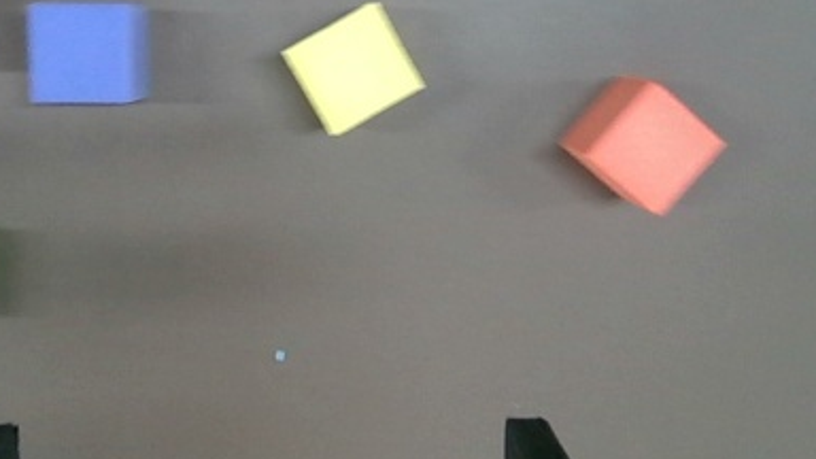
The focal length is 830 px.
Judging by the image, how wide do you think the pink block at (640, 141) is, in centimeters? 8.0
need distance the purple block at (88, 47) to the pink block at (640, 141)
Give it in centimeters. 34.2
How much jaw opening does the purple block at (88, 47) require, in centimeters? 7.1
